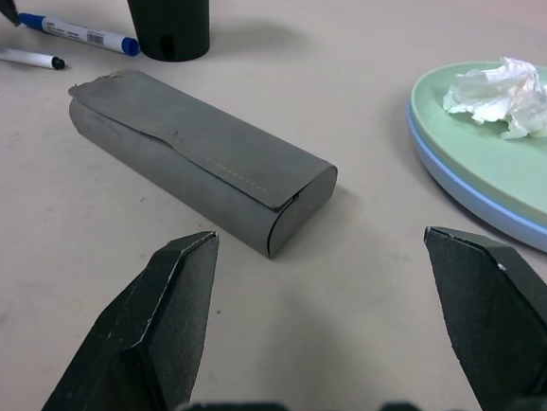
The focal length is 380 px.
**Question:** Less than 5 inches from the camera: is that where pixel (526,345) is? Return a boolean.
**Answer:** true

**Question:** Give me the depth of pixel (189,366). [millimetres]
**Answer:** around 78 millimetres

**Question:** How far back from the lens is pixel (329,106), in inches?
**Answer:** around 10.4 inches

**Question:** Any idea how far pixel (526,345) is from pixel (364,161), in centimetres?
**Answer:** around 16.9 centimetres

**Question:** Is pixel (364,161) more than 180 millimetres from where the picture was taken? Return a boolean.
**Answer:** true

